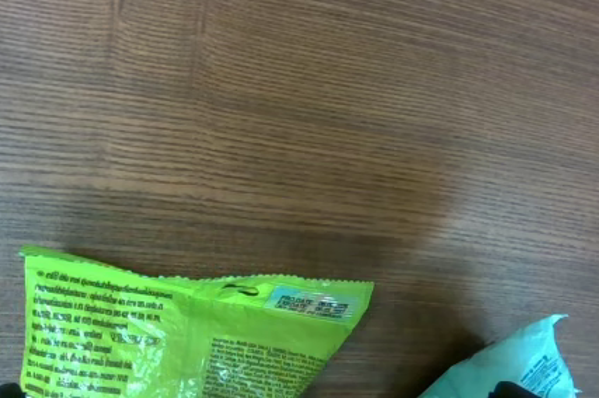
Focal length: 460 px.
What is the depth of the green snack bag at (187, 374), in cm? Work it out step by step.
Real span ≈ 11.6 cm
Endpoints: (23, 372), (314, 377)
Span in the image = √((314 - 23)² + (377 - 372)²) = 291 px
Distance from the camera = focal length · real span / span in the image = 460 · 11.6 / 291 = 18.3 cm
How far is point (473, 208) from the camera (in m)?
0.25
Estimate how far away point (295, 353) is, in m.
0.19
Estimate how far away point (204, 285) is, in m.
0.18
